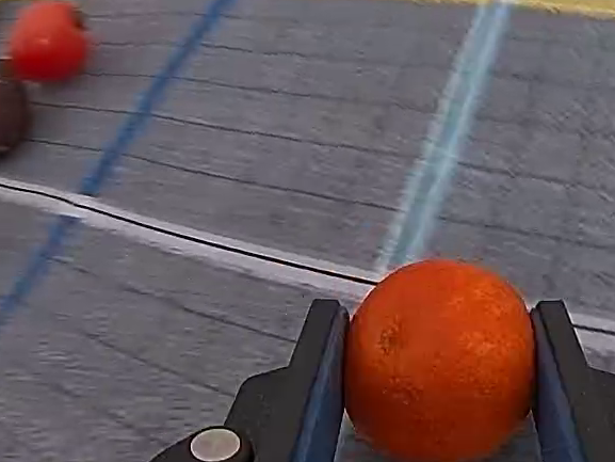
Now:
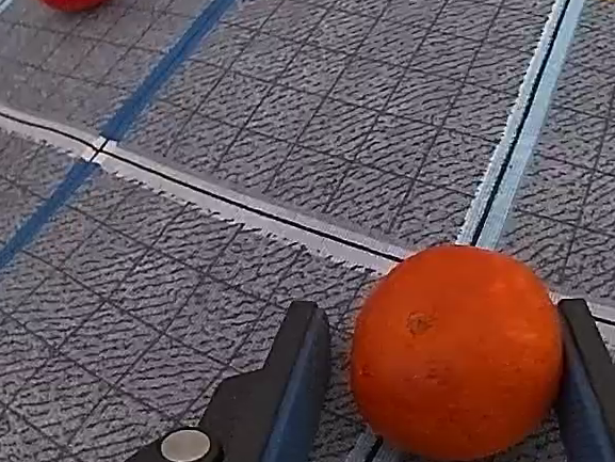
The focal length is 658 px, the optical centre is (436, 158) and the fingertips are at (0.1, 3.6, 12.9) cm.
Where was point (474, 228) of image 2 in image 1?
[401, 239]
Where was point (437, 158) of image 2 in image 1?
[367, 179]
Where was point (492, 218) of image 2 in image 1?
[417, 227]
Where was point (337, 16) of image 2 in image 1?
[279, 59]
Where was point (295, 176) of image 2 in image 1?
[245, 210]
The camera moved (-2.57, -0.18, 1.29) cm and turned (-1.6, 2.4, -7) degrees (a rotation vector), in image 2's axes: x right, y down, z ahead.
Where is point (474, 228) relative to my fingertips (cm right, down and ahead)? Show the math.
Same point in image 1: (401, 239)
Lens distortion: small
Without the rotation = (401, 239) rotated by (1.6, -2.4, 7) degrees = (365, 214)
Shift in x = 365 - 474 = -109 px
Pixels from centre = 365 - 436 = -71 px
Depth = (focal length × move right - pixels from centre × move ahead) / shift = (658 × (-2.57) - (-71) × 1.29) / (-109) = (-1691.06 - (-91.59)) / (-109) = -1599.47 / (-109) = 14.7 cm
Right of the camera = (x - centre x) × depth / focal length = (474 - 436) × 14.7 / 658 = 0.8 cm
Down from the camera = (y - centre y) × depth / focal length = (228 - 158) × 14.7 / 658 = 1.6 cm
From the fingertips = (right, down, depth) - fingertips = (0.8, 1.6, 14.7) - (0.1, 3.6, 12.9) = (0.7, -2.0, 1.8) cm
Between the fingers? no
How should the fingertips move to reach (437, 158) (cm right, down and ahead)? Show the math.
Same point in image 1: (367, 179)
Lens distortion: small
Without the rotation = (367, 179) rotated by (1.6, -2.4, 7) degrees = (338, 150)
Shift in x = 338 - 437 = -99 px
Pixels from centre = 338 - 436 = -98 px
Depth = (focal length × move right - pixels from centre × move ahead) / shift = (658 × (-2.57) - (-98) × 1.29) / (-99) = (-1691.06 - (-126.42)) / (-99) = -1564.64 / (-99) = 15.8 cm
Right of the camera = (x - centre x) × depth / focal length = (437 - 436) × 15.8 / 658 = 0.0 cm
Down from the camera = (y - centre y) × depth / focal length = (158 - 158) × 15.8 / 658 = 0.0 cm
From the fingertips = (right, down, depth) - fingertips = (0.0, 0.0, 15.8) - (0.1, 3.6, 12.9) = (-0.1, -3.6, 2.9) cm
Between the fingers? no
